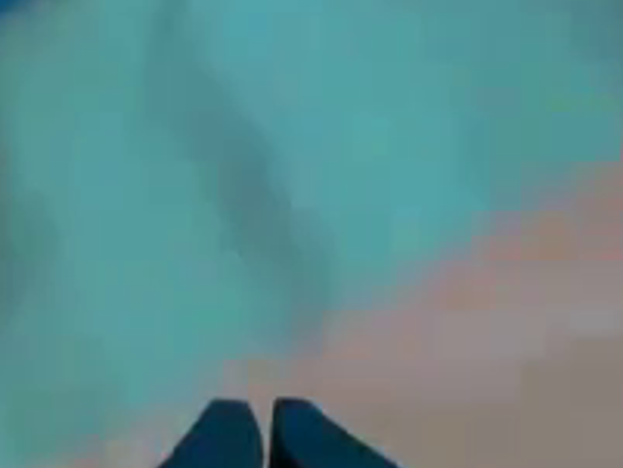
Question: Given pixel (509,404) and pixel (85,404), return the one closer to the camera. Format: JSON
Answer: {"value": "pixel (509,404)"}

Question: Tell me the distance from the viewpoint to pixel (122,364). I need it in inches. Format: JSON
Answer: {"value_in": 10.1}

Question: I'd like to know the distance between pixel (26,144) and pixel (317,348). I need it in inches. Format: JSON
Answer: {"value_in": 4.3}

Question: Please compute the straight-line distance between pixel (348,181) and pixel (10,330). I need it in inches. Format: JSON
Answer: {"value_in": 4.1}

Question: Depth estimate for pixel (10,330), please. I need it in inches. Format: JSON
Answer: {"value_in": 10.7}

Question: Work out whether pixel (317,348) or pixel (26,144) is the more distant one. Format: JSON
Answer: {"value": "pixel (26,144)"}

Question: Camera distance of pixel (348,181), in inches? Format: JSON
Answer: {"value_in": 9.8}

